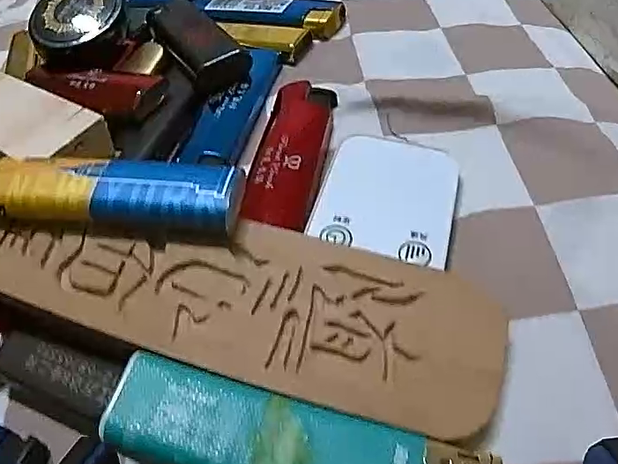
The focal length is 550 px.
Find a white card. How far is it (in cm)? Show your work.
Pixel: (390, 195)
Opposite edges: (325, 181), (454, 214)
Apparent span = sqrt((454 - 325)^2 + (214 - 181)^2) = 133 px
Real span: about 3.9 cm
Distance = focal length * real span / apparent span = 550 * 3.9 / 133 = 16.1 cm
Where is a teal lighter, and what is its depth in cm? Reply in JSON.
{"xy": [183, 418], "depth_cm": 10.3}
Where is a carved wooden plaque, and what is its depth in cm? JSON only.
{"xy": [282, 310], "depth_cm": 12.2}
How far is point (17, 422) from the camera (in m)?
0.12
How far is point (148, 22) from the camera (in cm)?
22.4
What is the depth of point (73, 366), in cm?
12.1
